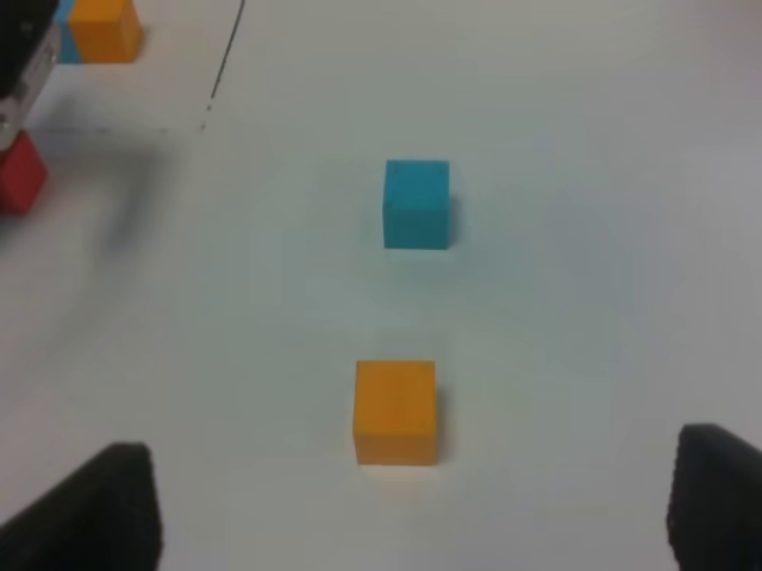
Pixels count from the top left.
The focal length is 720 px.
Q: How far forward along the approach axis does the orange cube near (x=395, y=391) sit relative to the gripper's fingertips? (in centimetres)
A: 18.1 cm
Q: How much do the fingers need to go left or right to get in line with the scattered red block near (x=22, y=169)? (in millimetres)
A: 198 mm to the left
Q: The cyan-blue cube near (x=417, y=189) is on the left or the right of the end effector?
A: right
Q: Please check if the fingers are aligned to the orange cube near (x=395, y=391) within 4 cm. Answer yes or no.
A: no
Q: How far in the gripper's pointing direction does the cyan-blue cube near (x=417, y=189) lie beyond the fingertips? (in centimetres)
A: 28.3 cm
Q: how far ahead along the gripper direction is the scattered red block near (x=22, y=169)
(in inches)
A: 12.5 in
